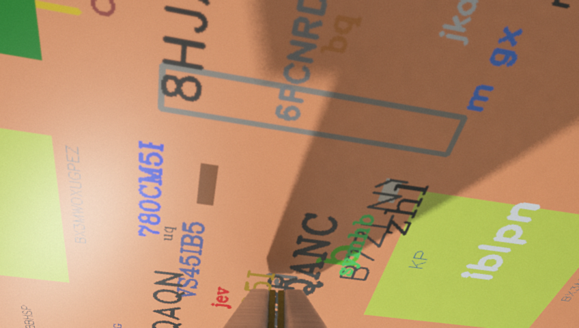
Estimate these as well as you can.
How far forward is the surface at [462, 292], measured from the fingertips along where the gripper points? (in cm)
0.9 cm
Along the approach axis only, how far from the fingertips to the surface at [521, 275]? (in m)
0.008 m
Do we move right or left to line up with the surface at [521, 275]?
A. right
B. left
A. right
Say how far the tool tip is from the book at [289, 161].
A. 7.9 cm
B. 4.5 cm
B. 4.5 cm
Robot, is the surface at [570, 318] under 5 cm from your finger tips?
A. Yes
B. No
B. No
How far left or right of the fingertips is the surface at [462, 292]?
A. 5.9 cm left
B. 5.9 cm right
B. 5.9 cm right
